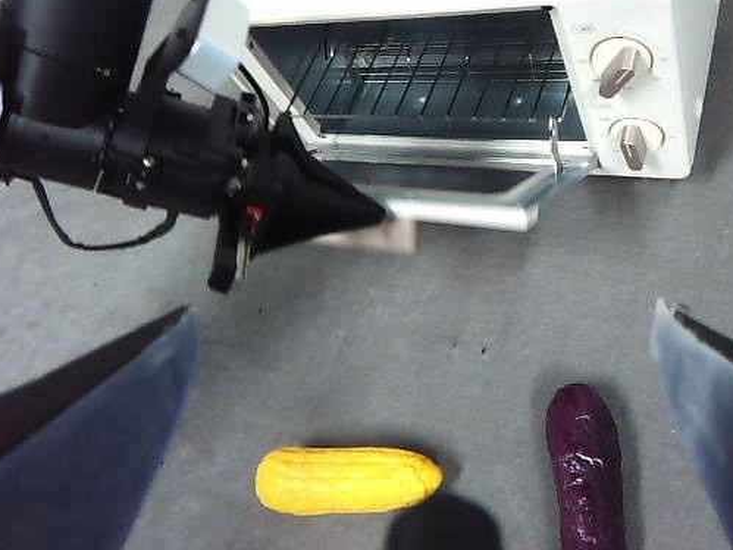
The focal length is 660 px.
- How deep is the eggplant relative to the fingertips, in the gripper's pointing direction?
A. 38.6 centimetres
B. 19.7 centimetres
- B
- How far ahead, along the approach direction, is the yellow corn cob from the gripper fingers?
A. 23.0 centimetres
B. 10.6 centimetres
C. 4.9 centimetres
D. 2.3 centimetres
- A
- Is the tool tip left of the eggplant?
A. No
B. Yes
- B
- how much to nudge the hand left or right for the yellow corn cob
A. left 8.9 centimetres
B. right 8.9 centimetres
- A
